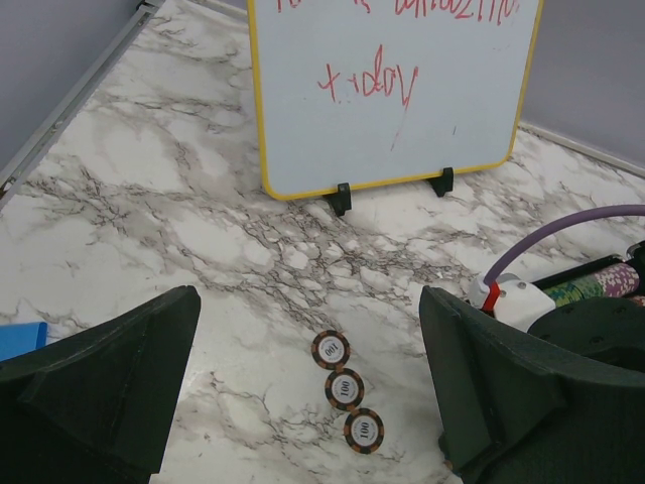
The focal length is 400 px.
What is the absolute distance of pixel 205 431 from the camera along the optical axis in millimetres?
344

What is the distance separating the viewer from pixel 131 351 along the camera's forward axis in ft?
0.319

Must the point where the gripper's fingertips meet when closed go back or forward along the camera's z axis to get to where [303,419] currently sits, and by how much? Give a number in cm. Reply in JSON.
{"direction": "forward", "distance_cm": 21.8}

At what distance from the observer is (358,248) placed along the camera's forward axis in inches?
18.19

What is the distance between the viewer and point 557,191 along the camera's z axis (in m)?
0.590

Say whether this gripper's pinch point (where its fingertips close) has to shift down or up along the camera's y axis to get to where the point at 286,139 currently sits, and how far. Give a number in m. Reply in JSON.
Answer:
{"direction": "up", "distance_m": 0.130}

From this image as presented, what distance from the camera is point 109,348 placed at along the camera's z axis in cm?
8.8

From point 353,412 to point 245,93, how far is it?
414 mm

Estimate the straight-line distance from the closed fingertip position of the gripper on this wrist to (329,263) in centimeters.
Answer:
29.5

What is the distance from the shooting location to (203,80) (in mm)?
516

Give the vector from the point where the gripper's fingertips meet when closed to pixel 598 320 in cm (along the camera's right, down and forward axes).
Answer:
(15.0, 2.0, 5.6)

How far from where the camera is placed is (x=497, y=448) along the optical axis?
0.276 ft

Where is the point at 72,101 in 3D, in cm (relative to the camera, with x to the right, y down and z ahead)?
(-30.6, -17.5, 47.1)

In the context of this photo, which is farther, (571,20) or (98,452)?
(571,20)

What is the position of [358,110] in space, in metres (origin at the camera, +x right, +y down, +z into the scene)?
(0.035, -0.148, 0.427)

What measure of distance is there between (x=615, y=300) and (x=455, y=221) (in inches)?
12.30

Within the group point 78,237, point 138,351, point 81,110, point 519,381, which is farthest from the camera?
point 81,110

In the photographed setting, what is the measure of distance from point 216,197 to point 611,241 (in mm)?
559

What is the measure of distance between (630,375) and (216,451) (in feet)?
1.136

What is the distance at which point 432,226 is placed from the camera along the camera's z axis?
1.650 feet

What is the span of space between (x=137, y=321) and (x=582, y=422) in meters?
0.099

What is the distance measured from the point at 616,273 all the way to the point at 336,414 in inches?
15.16

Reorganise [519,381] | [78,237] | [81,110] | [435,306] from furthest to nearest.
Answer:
[81,110] > [78,237] > [435,306] > [519,381]

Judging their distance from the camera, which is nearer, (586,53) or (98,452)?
(98,452)

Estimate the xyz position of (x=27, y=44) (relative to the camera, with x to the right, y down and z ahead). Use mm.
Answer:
(-316, -214, 415)

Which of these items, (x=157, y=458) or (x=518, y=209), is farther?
(x=518, y=209)

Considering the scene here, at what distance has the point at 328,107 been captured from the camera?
413mm
